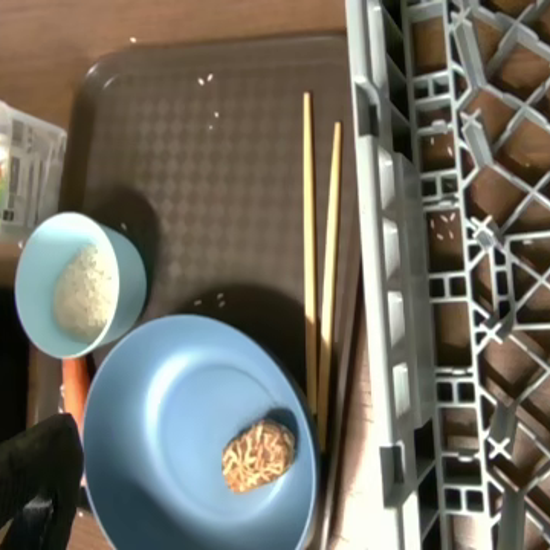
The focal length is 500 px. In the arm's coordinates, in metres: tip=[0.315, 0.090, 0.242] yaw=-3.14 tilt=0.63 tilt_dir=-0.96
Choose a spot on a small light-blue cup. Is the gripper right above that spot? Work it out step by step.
Small light-blue cup: pixel (67, 231)
Where the gripper would land: (472, 355)
Gap right in the picture ≈ -0.328 m
Gap up in the picture ≈ 0.094 m
Picture right, in the arm's axes = (cos(yaw), sin(yaw)) = (cos(-3.14), sin(-3.14)) = (-1.000, -0.002)
Picture up, in the arm's axes = (-sin(yaw), cos(yaw)) = (0.002, -1.000)
Move = gap right * picture right + gap up * picture up = -0.328 * (-1.000, -0.002) + 0.094 * (0.002, -1.000) = (0.328, -0.093) m
Goal = tip + move = (0.315, 0.090) + (0.328, -0.093) = (0.643, -0.003) m
Distance to move = sqrt(0.328^2 + (-0.093)^2) = 0.341 m
Lined up (within 0.02 m)? 0.341 >= 0.02, so no
